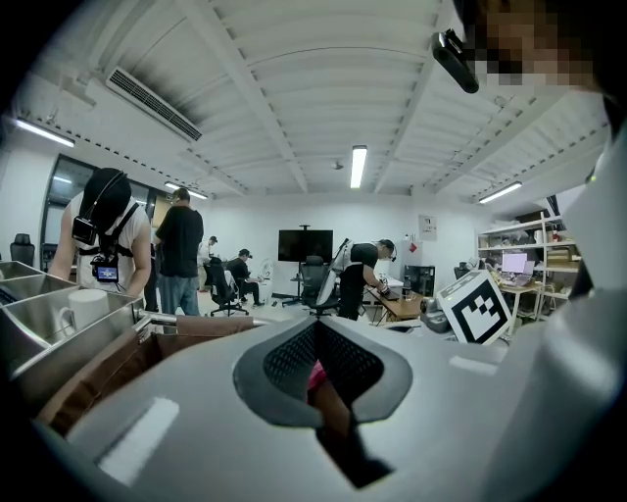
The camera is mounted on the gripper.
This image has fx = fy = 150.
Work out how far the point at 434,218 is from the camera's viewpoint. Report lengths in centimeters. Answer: about 320.6 cm
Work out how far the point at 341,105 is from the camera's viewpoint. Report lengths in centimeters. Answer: about 162.7 cm
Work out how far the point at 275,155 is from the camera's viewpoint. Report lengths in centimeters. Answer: about 270.3 cm
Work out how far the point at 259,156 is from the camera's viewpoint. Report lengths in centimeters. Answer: about 269.3 cm
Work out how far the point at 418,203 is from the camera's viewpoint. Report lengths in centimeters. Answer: about 332.2 cm
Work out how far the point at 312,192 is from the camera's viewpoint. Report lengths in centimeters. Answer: about 383.9 cm
